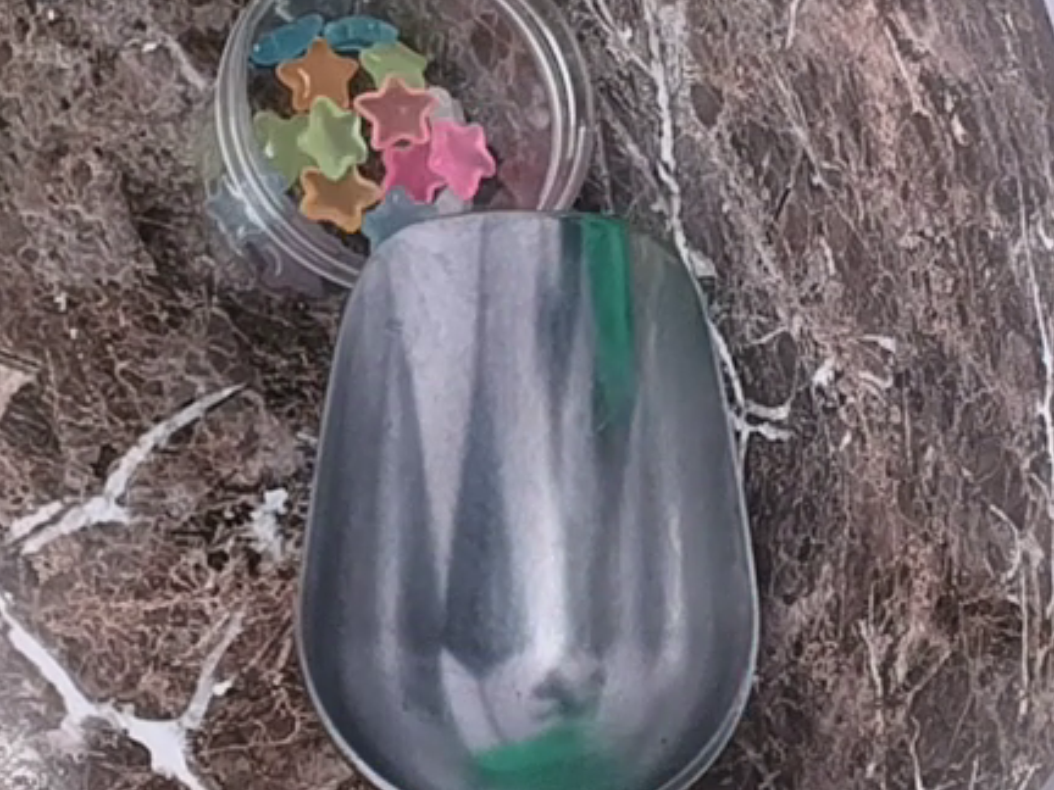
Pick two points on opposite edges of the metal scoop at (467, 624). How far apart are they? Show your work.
Real span ≈ 5.9 cm
Endpoints: (301, 624), (755, 624)
Span in pixels = 755 − 301 = 454 px
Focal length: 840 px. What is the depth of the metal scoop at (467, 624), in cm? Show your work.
Depth = focal length × real span / span in pixels = 840 × 5.9 / 454 = 10.9 cm
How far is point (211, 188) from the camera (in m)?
0.196
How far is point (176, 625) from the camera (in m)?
0.206
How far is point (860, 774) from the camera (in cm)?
35.9
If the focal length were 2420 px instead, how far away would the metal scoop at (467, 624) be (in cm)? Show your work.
Depth = focal length × real span / span in pixels = 2420 × 5.9 / 454 = 31.4 cm
